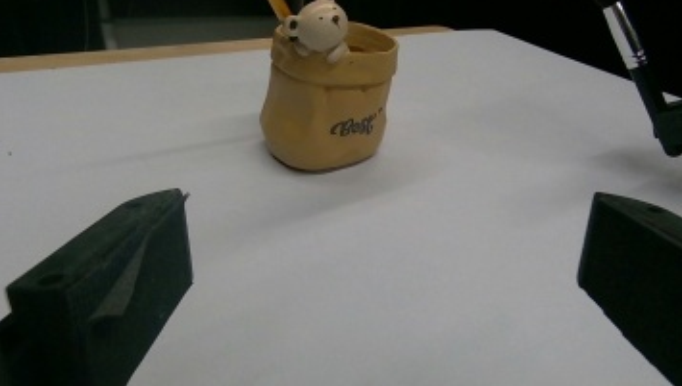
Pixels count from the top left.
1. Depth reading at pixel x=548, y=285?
21.0 cm
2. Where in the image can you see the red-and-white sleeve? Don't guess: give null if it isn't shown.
null
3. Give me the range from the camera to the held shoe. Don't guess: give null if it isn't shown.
null
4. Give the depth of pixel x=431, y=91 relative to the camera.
41.0 cm
